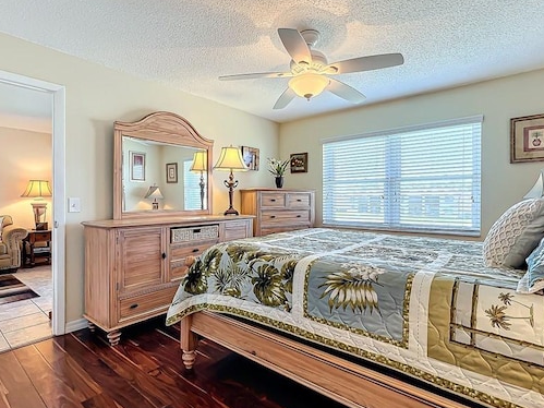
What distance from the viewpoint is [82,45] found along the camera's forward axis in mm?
2493

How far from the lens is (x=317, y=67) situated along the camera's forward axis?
209cm

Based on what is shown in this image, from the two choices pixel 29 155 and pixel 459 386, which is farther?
pixel 29 155

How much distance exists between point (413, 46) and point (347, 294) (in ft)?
6.84

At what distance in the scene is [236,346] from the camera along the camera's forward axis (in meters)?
1.89

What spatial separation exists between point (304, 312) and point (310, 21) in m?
1.82

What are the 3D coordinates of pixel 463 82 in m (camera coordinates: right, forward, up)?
(2.00, 3.16, 1.27)

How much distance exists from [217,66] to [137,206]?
1565mm

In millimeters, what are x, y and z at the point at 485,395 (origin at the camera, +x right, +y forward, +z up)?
(773, 1094, -691)

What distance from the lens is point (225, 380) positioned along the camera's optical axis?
6.41 ft

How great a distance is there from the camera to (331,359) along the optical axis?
1.48 m

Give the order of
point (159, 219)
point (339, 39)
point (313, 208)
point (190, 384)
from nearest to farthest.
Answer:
point (190, 384) < point (339, 39) < point (159, 219) < point (313, 208)

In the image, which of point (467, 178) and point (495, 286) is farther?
point (467, 178)

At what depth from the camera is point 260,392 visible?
183 centimetres

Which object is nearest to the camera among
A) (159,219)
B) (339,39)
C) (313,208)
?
(339,39)

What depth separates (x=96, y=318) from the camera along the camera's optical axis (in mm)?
2545

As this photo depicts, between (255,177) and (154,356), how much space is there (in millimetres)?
2820

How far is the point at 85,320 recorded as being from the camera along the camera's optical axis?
108 inches

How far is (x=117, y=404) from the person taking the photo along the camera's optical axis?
1.73 m

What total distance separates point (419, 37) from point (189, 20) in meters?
1.68

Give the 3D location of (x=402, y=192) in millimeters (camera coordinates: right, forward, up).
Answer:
(1614, 3751, 140)

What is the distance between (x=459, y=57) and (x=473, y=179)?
1.32 meters

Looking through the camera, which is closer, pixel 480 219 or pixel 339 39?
pixel 339 39
